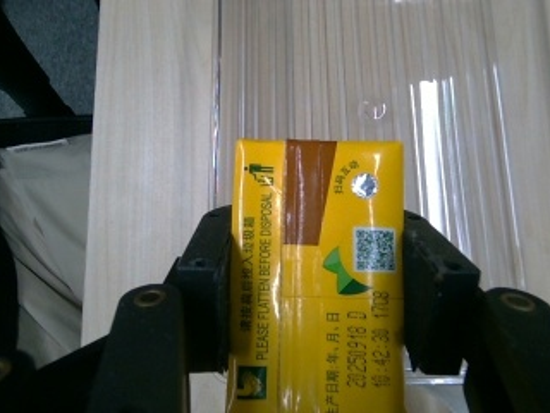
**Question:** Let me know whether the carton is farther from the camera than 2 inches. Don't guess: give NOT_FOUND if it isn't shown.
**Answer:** Yes

